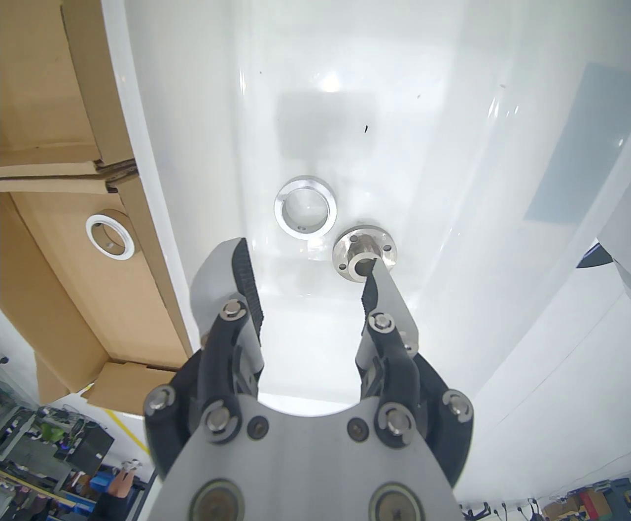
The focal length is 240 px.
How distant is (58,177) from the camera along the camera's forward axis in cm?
13.3

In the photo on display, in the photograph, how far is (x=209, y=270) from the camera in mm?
104

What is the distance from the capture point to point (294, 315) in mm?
265

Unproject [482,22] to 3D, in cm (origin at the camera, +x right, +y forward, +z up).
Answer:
(10.4, 12.2, 14.2)

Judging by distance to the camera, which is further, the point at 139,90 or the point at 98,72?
the point at 139,90

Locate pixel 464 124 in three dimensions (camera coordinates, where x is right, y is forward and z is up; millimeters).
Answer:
(106, 153, 94)

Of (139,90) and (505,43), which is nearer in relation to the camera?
(505,43)

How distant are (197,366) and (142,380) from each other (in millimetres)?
359

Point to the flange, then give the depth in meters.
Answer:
(366, 253), 0.187 meters

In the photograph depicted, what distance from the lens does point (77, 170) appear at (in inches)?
4.96

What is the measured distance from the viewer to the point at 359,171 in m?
0.176

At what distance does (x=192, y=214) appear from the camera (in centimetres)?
21.0

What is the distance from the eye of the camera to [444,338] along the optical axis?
0.265 meters

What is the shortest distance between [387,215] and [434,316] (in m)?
0.130

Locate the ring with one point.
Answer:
[306, 209]

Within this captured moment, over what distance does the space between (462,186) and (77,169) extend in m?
0.254

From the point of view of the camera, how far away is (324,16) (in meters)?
0.131

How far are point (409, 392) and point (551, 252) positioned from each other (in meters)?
0.234

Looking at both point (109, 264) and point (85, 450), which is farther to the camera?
point (85, 450)
